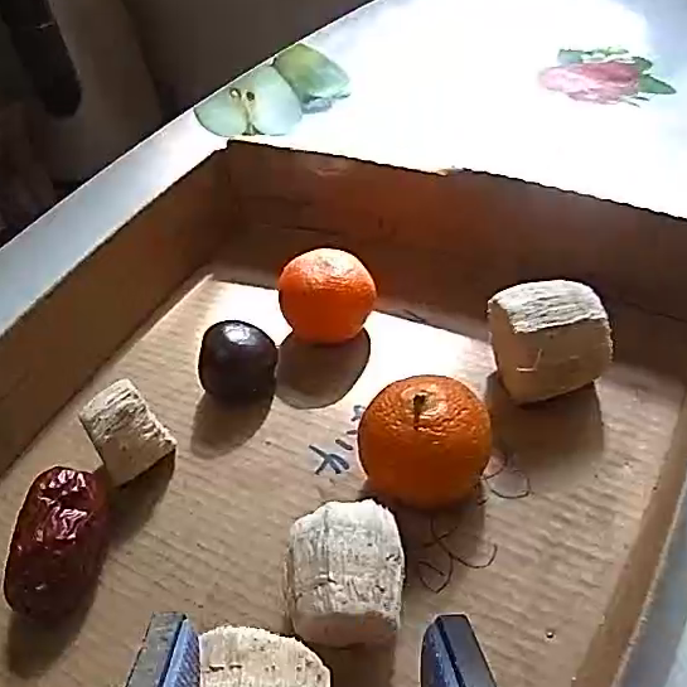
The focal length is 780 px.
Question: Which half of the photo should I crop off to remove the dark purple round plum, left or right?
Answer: left

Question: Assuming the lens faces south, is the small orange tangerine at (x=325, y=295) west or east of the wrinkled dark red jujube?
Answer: west

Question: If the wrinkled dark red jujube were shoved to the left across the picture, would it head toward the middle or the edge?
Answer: the edge

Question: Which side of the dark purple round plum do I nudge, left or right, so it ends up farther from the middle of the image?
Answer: right

